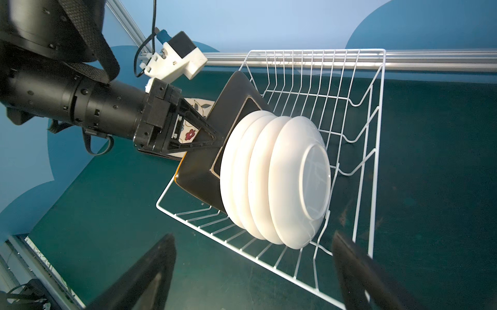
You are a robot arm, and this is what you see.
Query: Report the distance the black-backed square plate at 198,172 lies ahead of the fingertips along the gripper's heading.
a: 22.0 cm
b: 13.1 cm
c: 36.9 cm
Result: b
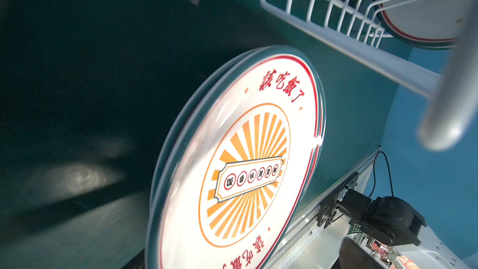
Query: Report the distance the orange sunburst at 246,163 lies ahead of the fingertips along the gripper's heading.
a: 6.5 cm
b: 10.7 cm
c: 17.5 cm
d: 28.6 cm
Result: a
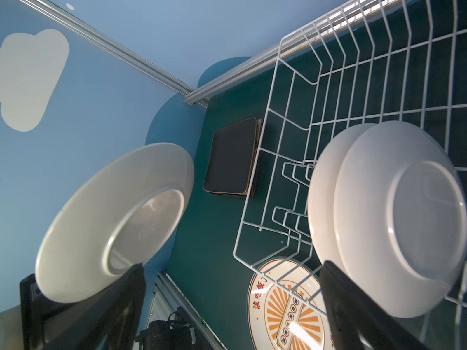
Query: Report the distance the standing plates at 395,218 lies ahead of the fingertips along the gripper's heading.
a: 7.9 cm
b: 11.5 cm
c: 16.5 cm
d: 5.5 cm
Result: a
